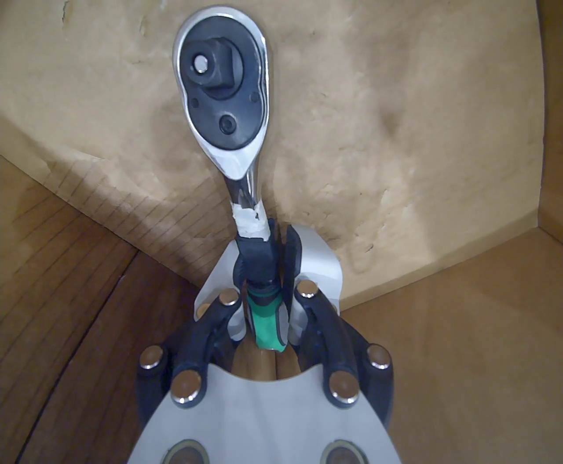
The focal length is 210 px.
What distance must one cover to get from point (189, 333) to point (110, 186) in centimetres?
9.8

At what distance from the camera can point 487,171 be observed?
0.108 metres

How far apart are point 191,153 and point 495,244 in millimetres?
211

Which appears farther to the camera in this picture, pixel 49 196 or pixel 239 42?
pixel 49 196

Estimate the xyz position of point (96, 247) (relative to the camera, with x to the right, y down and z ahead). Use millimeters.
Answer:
(-107, 6, 128)

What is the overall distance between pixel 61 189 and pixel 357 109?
0.164 metres

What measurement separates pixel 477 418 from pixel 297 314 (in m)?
0.116

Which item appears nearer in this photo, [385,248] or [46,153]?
[46,153]

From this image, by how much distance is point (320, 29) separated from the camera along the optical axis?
0.235 ft

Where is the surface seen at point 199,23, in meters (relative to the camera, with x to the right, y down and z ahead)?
(-0.024, -0.071, 0.065)

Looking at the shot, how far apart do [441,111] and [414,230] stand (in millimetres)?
73

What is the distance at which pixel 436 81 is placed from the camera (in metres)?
0.081

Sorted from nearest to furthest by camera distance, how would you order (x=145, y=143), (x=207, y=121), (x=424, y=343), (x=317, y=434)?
(x=317, y=434) < (x=207, y=121) < (x=145, y=143) < (x=424, y=343)

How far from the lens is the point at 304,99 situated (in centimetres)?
8.9

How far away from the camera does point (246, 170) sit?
86mm

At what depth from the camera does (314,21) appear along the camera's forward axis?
70mm

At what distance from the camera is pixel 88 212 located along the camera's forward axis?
0.420ft

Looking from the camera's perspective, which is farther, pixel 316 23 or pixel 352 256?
pixel 352 256

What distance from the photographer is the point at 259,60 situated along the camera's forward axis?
0.218 feet

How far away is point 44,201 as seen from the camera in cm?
11.2

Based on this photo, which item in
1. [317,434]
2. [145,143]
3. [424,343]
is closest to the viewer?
[317,434]

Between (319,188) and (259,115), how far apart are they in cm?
5.7

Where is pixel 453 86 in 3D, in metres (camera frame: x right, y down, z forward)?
(0.078, -0.065, 0.082)
